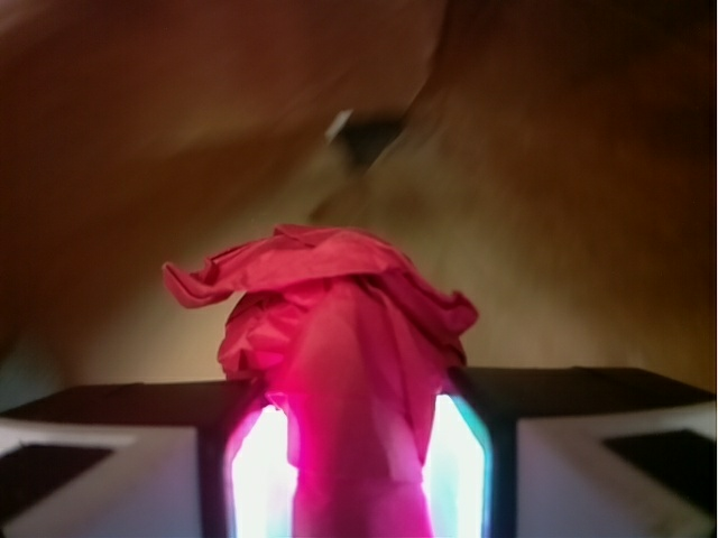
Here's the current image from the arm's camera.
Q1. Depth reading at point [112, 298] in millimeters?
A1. Approximately 128 millimetres.

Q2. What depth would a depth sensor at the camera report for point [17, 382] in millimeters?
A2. Approximately 113 millimetres.

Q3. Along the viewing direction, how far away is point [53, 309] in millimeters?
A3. Approximately 118 millimetres.

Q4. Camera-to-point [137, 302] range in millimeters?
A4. Approximately 132 millimetres.

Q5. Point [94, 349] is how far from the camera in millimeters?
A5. Approximately 127 millimetres.

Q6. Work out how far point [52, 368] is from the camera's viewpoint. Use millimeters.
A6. Approximately 121 millimetres.

